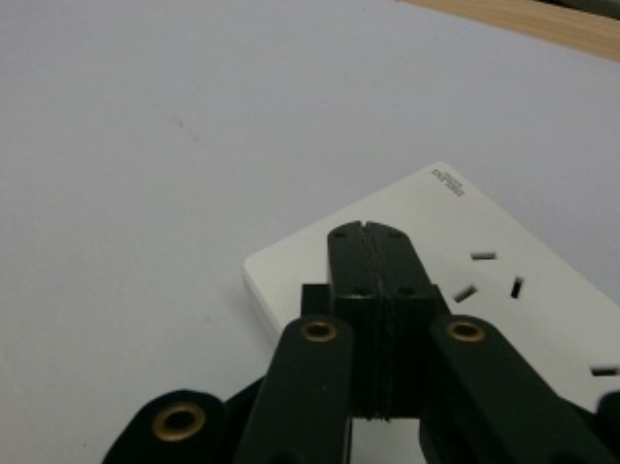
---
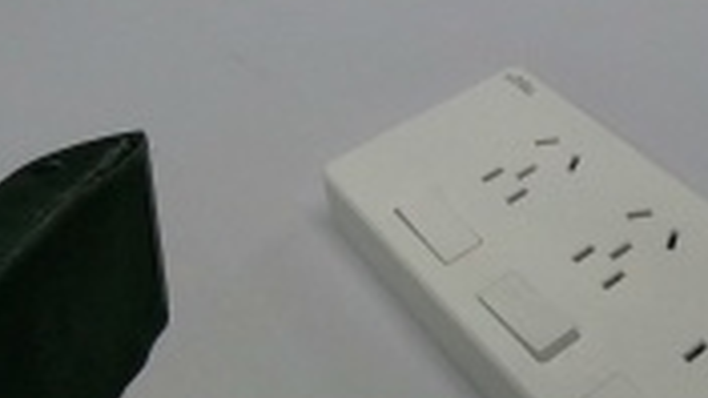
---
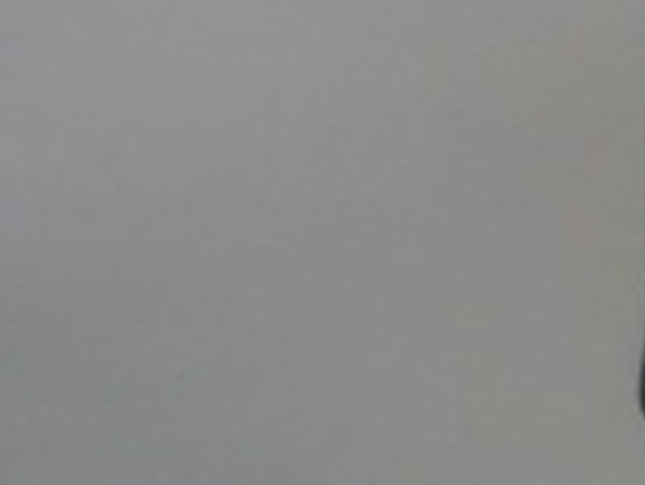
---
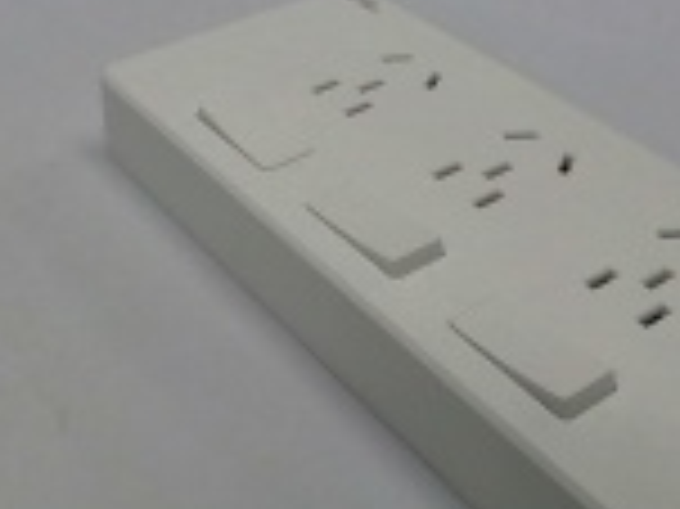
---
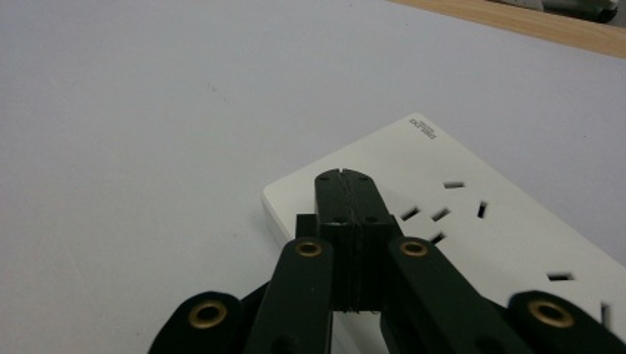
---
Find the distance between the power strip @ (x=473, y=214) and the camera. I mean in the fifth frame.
116 mm

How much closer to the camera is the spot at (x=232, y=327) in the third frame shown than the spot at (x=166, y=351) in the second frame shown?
64 mm

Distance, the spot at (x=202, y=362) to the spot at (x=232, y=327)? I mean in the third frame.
12 mm

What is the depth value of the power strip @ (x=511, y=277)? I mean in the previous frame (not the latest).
195 mm

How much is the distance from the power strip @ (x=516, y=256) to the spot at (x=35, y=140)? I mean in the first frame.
225 mm

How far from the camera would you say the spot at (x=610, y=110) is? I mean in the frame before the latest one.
291 mm

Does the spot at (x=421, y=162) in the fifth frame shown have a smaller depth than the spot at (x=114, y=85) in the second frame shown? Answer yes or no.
yes

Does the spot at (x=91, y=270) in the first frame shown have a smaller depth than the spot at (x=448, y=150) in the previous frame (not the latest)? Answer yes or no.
yes

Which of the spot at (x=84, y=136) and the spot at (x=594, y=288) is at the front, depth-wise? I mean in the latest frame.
the spot at (x=594, y=288)

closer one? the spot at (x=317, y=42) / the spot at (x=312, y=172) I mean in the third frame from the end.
the spot at (x=312, y=172)

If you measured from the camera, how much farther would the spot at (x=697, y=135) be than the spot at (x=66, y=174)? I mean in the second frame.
226 mm

